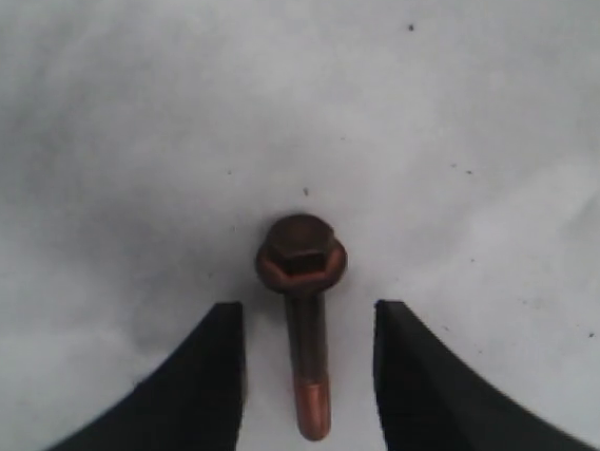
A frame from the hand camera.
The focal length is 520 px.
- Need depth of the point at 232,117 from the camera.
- ~4.2 inches
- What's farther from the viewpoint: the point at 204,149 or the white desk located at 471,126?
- the white desk located at 471,126
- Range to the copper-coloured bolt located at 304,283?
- ~4.8 inches
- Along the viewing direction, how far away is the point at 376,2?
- ~4.2 inches
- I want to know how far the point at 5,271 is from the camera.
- ~4.2 inches
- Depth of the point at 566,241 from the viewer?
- ~6.7 inches
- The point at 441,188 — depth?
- ~5.5 inches
